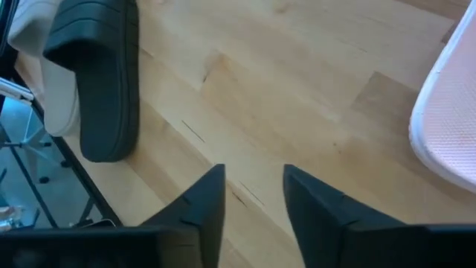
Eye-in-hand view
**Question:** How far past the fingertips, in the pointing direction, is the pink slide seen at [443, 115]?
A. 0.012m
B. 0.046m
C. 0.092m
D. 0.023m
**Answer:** D. 0.023m

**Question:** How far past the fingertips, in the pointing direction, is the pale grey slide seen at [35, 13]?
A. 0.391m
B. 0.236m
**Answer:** B. 0.236m

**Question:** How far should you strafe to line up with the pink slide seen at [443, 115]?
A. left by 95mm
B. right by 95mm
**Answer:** B. right by 95mm

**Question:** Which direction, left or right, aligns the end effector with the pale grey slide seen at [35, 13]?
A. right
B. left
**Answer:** B. left

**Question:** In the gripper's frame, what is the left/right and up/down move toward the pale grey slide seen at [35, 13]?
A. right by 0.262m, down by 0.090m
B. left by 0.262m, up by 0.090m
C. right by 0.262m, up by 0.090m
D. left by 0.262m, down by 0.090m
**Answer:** B. left by 0.262m, up by 0.090m

